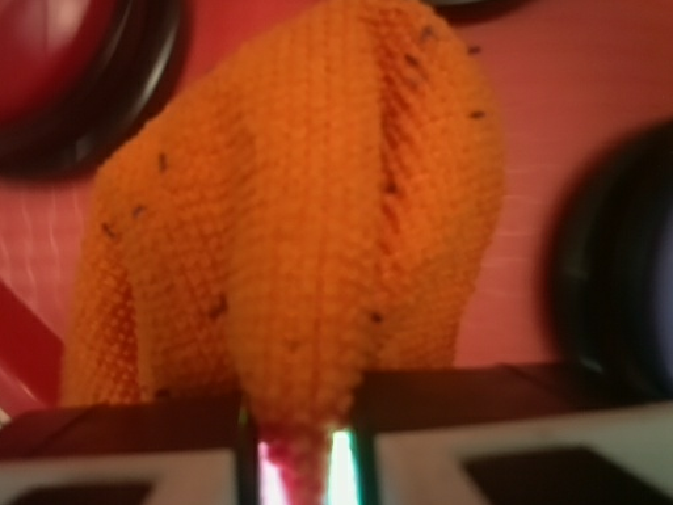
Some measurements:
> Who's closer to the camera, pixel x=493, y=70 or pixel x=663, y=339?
pixel x=663, y=339
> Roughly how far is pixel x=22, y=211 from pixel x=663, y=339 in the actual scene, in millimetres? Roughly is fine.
around 157 mm
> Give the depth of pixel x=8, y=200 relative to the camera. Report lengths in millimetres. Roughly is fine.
around 114 mm
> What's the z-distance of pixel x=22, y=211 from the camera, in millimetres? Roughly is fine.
around 115 mm
